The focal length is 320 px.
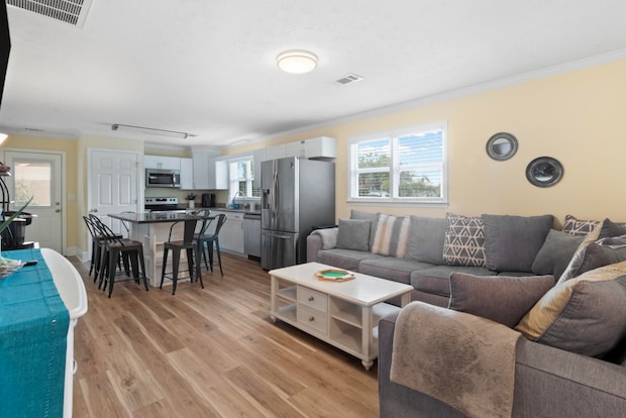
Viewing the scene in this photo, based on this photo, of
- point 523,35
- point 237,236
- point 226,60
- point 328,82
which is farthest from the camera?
point 237,236

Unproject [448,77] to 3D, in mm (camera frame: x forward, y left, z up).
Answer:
(3311, -1401, 1359)

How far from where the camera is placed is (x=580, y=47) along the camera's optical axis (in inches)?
105

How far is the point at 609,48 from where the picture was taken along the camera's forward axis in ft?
8.87

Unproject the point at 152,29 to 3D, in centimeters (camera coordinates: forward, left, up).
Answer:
(238, 118, 132)

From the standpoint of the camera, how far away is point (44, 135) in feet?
20.0

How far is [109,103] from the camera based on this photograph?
421 cm

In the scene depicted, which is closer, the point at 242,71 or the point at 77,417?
the point at 77,417

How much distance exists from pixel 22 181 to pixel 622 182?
8.66m

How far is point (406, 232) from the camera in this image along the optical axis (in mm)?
3844

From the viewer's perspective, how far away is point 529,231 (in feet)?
9.71

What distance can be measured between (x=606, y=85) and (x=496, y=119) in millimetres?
900

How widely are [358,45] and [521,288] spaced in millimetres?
2176

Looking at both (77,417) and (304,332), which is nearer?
(77,417)

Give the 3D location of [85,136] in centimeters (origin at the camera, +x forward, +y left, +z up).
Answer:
(589, 413, 131)

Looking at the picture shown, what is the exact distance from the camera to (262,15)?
85.9 inches

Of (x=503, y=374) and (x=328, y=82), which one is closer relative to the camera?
(x=503, y=374)

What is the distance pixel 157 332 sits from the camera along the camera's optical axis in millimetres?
2860

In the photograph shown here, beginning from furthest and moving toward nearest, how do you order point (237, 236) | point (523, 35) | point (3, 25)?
point (237, 236), point (523, 35), point (3, 25)

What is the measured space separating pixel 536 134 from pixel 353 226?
87.6 inches

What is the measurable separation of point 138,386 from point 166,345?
551mm

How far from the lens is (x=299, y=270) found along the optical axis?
10.3 ft

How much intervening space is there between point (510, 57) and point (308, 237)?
116 inches
